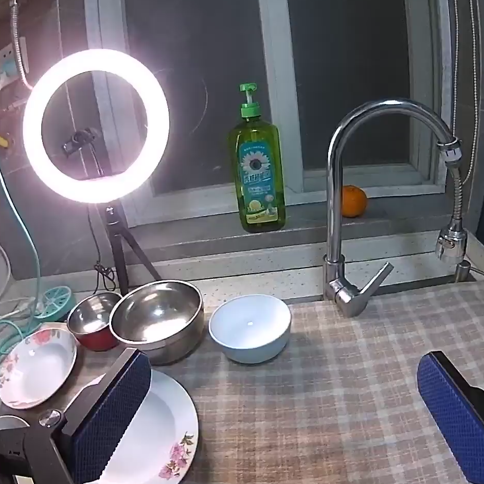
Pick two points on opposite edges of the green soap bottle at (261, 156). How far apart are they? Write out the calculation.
Actual size: about 8.9 cm
Edge pixels: (231, 160), (280, 154)
Apparent size = sqrt((280 - 231)^2 + (160 - 154)^2) = 49 px
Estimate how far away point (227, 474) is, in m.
0.289
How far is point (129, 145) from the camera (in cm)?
61.7
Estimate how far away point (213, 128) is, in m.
0.641
